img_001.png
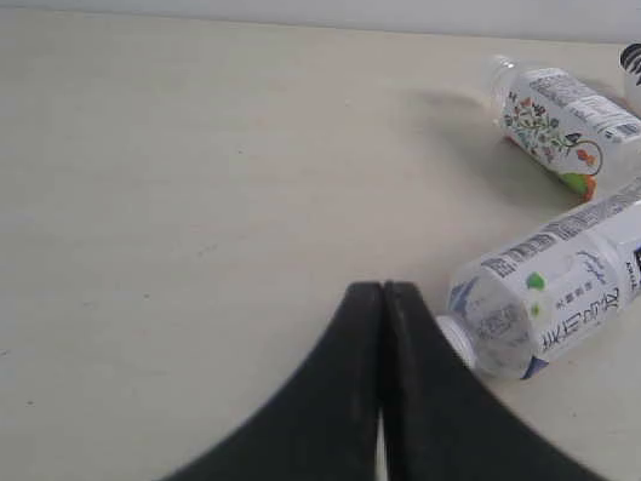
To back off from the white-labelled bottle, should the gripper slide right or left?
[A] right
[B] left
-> B
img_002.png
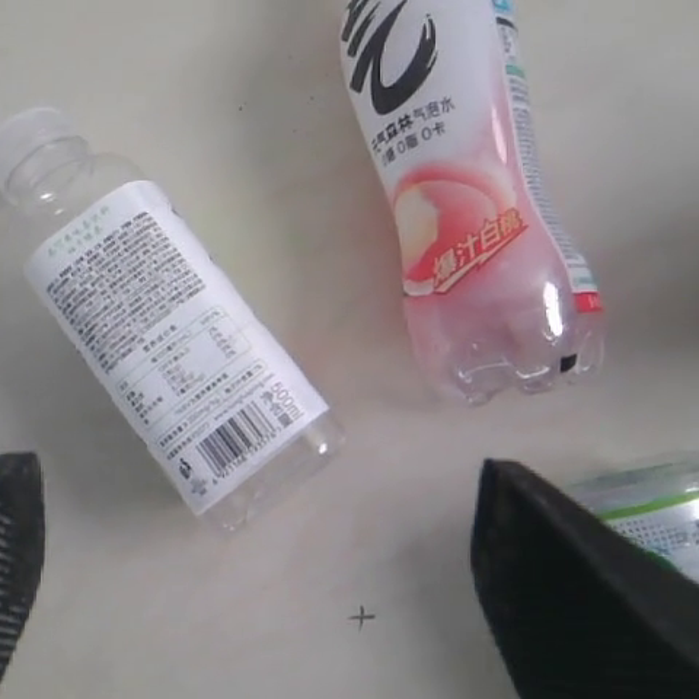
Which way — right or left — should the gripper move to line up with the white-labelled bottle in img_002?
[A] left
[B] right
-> A
